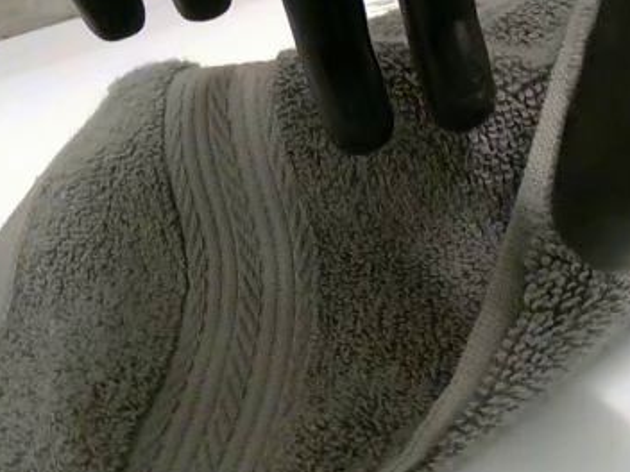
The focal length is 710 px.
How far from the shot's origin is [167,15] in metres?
0.560

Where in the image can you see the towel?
(251, 322)

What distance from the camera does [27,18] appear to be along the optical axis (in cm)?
61.9

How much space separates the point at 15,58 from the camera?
1.763 feet

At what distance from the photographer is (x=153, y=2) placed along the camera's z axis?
612mm
